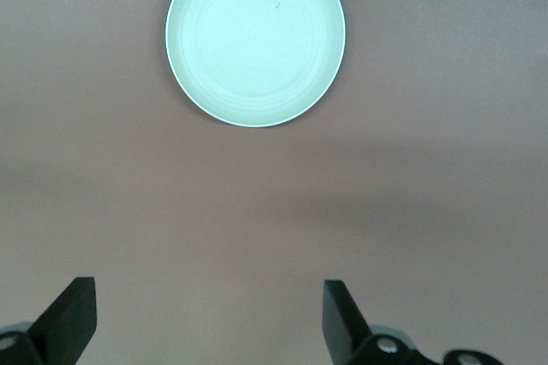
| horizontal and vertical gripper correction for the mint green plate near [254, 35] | Right by 35 millimetres, up by 165 millimetres |
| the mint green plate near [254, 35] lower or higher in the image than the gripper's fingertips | Higher |
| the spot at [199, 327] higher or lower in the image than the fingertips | Lower |
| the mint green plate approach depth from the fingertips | 362 millimetres |
